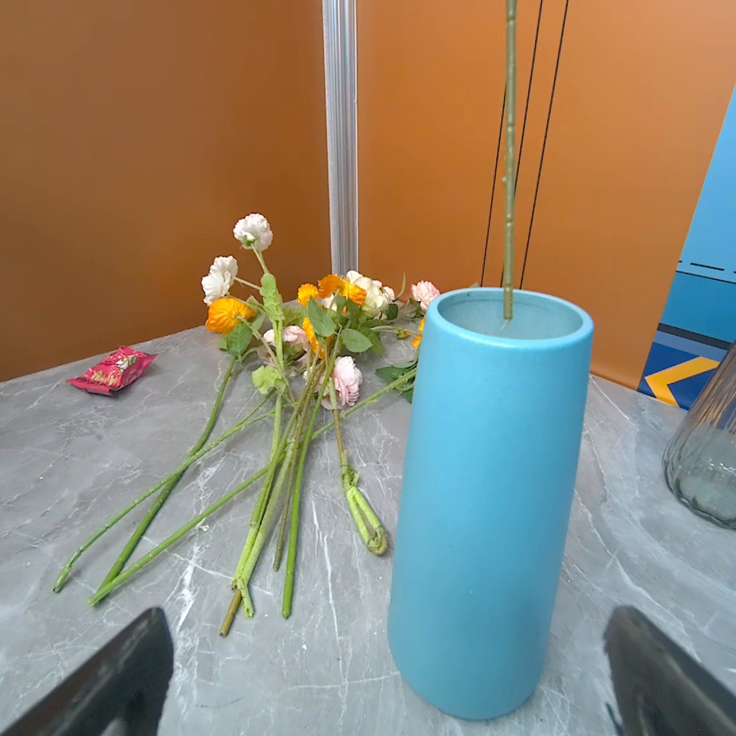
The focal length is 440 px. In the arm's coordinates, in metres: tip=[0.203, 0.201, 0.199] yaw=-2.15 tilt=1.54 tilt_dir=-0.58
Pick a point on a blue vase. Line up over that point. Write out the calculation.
Blue vase: pixel (489, 507)
Spot straight below the gripper: below the picture
Offset right in the picture ≈ 0.047 m
Offset up in the picture ≈ 0.081 m
Picture right, in the arm's axes = (cos(yaw), sin(yaw)) = (cos(-2.15), sin(-2.15)) = (-0.547, -0.837)
Picture up, in the arm's axes = (-sin(yaw), cos(yaw)) = (0.837, -0.547)
Move = offset right · picture right + offset up · picture up = 0.047 · (-0.547, -0.837) + 0.081 · (0.837, -0.547) = (0.042, -0.084) m
Target = tip + move = (0.203, 0.201) + (0.042, -0.084) = (0.245, 0.117) m
Length of the move = √(0.042² + (-0.084)²) = 0.094 m
Already lined up (within 0.02 m)? 0.094 ≥ 0.02, so no
